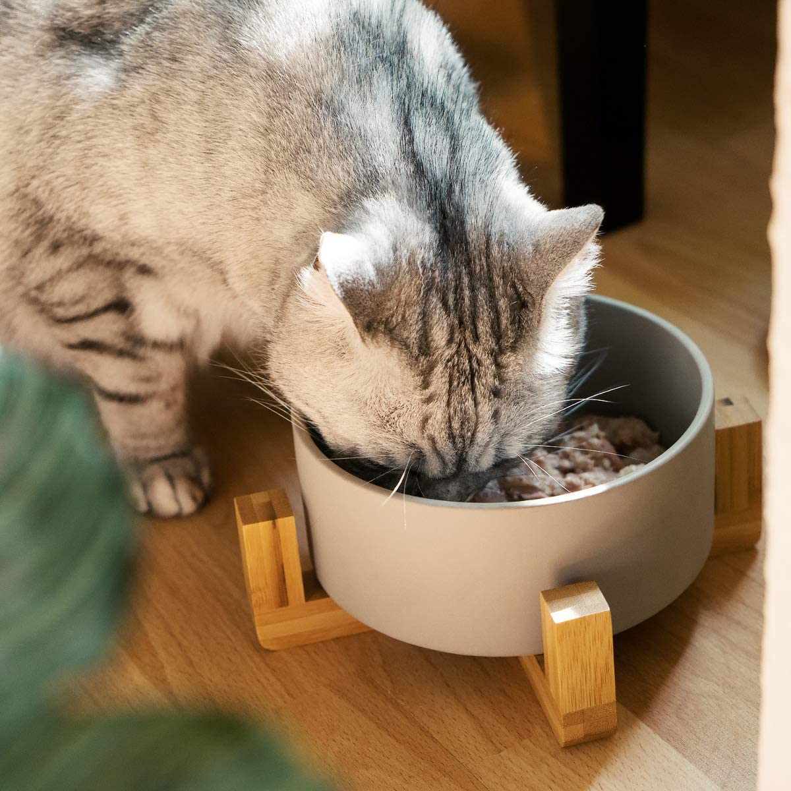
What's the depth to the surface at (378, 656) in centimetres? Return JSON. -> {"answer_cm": 59.9}
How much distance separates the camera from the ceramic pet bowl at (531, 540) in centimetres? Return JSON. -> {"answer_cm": 53.2}
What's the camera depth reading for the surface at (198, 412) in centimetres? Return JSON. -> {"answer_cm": 75.4}
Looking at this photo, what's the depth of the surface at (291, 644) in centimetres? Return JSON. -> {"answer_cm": 60.6}
